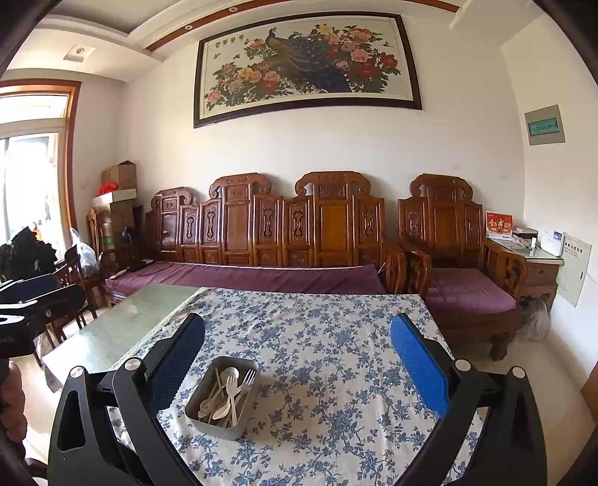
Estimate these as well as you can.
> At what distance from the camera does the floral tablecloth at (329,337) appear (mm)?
673 mm.
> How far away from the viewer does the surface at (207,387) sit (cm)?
45.0 cm.
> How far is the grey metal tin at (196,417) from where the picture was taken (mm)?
369 mm.
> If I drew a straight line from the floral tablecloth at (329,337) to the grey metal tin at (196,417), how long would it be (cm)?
45.0 cm.
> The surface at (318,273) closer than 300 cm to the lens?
Yep.
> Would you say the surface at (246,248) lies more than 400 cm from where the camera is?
Nope.
